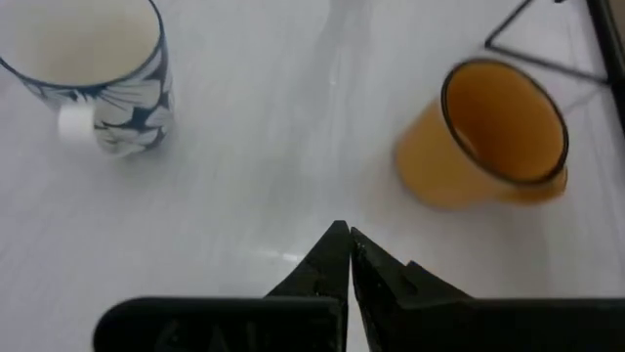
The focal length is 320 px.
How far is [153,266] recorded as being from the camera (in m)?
0.240

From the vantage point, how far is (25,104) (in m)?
0.261

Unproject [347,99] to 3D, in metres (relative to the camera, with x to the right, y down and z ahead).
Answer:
(0.036, -0.083, 0.333)

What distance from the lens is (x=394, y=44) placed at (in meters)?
0.377

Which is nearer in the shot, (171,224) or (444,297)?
(444,297)

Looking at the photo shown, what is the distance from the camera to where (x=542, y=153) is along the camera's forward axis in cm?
25.2

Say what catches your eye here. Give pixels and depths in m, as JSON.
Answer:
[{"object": "blue-flowered mug", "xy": [98, 67], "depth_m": 0.227}, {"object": "amber mug", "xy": [488, 132], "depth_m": 0.308}]

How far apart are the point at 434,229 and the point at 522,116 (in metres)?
0.125

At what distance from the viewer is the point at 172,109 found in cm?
25.0

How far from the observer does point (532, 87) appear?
25.9cm

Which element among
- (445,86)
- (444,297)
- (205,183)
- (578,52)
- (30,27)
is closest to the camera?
(444,297)

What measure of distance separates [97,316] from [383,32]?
39.5 centimetres

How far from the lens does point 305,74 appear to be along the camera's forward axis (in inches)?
13.11

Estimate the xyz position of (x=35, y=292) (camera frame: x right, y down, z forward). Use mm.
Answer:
(-193, 80, 219)

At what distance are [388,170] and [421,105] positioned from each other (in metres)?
0.096

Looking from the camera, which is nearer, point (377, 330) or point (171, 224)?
point (377, 330)

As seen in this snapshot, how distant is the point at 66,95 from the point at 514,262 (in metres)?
0.379

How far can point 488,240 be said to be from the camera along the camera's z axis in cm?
31.1
